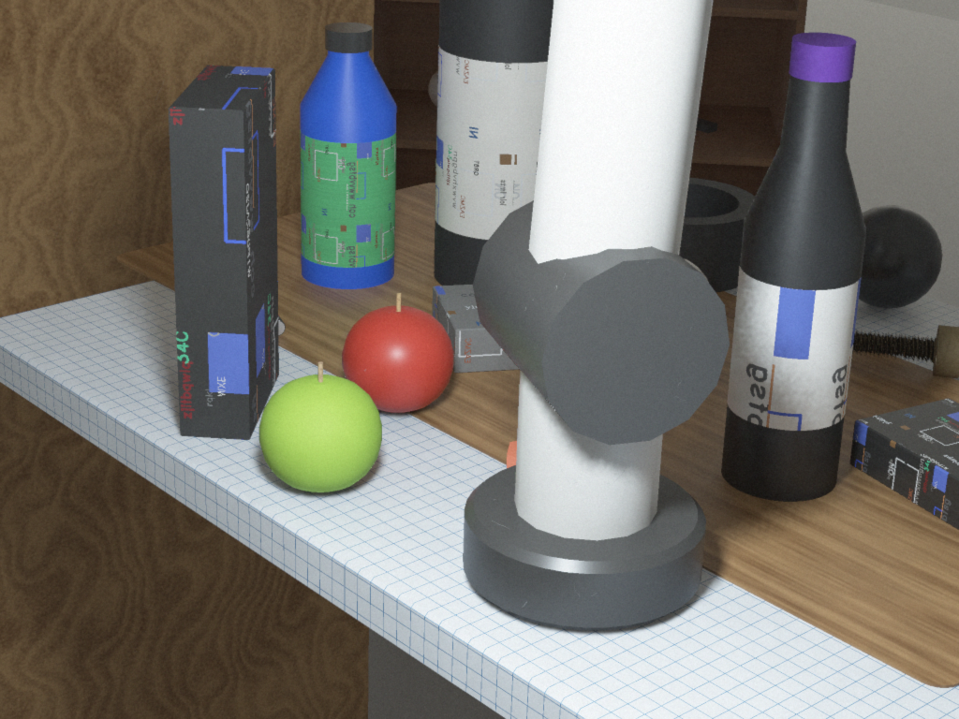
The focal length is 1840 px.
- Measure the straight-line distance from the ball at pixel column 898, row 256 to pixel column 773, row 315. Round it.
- 29 cm
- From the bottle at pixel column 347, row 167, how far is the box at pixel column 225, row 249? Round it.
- 23 cm
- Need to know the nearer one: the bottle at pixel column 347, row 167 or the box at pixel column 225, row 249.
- the box
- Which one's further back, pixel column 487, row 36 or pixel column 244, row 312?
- pixel column 487, row 36
